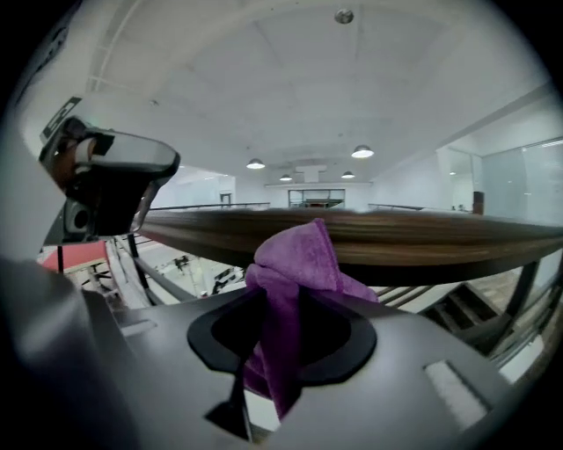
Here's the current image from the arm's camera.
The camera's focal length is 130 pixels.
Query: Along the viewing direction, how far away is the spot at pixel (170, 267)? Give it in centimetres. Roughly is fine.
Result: That's 567 cm.
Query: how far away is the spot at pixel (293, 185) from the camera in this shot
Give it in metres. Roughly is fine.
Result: I'd estimate 7.78 m.
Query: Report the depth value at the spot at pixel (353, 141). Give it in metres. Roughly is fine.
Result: The camera is 4.05 m from the spot at pixel (353, 141).
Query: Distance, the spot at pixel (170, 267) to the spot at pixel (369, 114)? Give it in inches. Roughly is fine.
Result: Best guess: 417 in.
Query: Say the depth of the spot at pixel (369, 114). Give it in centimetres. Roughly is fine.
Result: The camera is 262 cm from the spot at pixel (369, 114).
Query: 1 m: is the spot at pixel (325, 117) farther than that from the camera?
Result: yes
